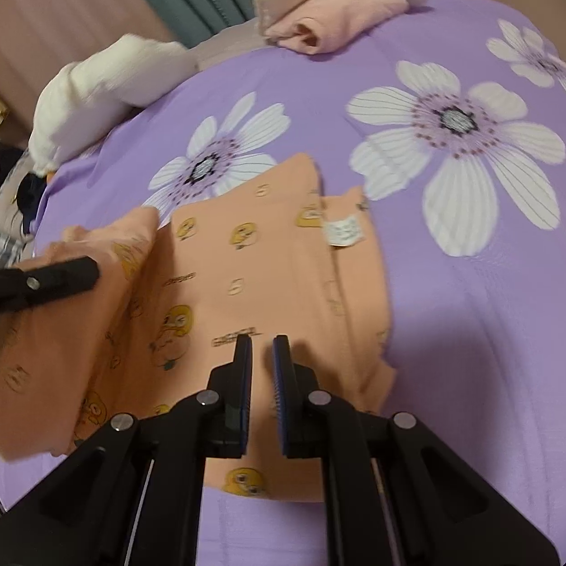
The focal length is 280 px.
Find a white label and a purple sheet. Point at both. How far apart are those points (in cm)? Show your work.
White label: pixel (346, 232), depth ≈ 16.2 cm
Purple sheet: pixel (488, 162), depth ≈ 14.7 cm
Difference across the image ≈ 13.7 cm
Depth difference = 16.2 − 14.7 = 1.5 cm
Total distance = √(difference across the image² + depth difference²) = √(13.7² + 1.5²) = 13.8 cm
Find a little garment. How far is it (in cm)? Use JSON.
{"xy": [247, 261], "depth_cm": 19.6}
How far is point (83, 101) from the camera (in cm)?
36.4
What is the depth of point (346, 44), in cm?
28.2
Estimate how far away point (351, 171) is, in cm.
20.7
